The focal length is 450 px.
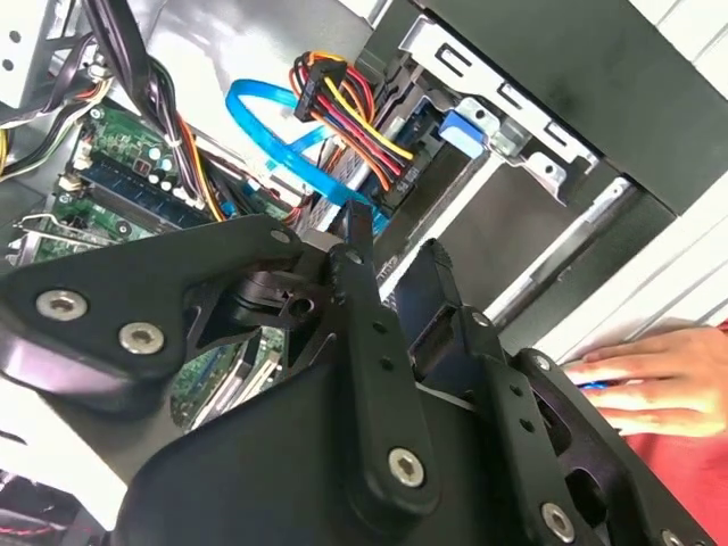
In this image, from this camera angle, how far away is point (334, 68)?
170 millimetres

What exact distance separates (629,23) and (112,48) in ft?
0.683

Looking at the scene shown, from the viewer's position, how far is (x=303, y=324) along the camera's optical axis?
11.4cm

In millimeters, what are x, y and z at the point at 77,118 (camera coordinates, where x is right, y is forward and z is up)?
(-190, 297, 101)

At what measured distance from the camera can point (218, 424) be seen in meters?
0.067

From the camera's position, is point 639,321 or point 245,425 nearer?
point 245,425

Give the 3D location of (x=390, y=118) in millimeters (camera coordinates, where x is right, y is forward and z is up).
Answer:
(12, 186, 62)

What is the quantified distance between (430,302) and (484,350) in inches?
1.09

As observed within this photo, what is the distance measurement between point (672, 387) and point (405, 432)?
40.8 cm

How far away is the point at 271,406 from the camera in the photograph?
0.073 metres

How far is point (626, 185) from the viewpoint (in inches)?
6.62

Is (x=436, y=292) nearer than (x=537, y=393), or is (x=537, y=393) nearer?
(x=537, y=393)

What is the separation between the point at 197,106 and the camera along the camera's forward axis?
0.313 meters

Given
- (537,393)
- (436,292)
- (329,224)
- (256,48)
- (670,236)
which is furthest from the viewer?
(670,236)

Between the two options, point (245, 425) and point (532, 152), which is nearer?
point (245, 425)

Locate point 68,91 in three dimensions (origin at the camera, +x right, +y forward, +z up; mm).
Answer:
(-168, 255, 102)

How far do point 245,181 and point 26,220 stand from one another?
0.166m

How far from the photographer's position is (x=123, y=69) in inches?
7.84

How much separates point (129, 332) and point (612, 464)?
97 millimetres

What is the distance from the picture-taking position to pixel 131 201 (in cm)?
29.9

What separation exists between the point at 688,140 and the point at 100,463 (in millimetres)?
190

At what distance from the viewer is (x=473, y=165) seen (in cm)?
18.0

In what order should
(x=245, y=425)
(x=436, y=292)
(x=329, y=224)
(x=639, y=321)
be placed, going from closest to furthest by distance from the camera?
(x=245, y=425) < (x=436, y=292) < (x=329, y=224) < (x=639, y=321)
